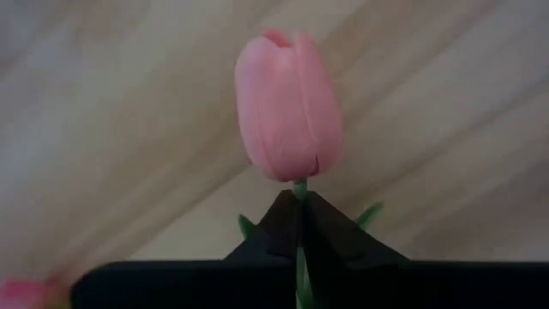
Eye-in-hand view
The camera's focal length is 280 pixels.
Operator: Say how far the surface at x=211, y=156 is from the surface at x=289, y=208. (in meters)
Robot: 0.062 meters
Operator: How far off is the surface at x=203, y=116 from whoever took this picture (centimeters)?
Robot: 13.4 centimeters
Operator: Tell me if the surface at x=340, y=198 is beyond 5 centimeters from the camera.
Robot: yes
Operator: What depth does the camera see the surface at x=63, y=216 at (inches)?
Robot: 5.9 inches
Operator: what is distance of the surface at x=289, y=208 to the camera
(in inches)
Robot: 3.4 inches
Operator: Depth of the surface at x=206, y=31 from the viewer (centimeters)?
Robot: 13.0 centimeters
